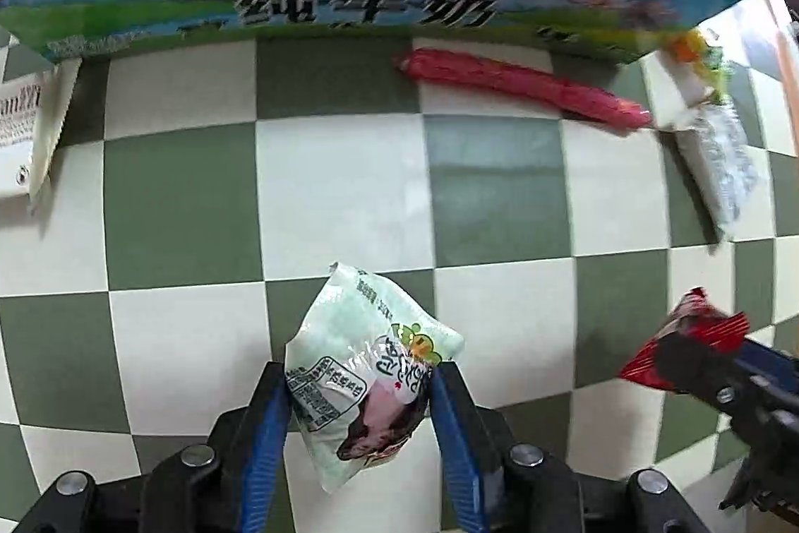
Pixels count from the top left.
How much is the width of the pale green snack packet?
about 4.3 centimeters
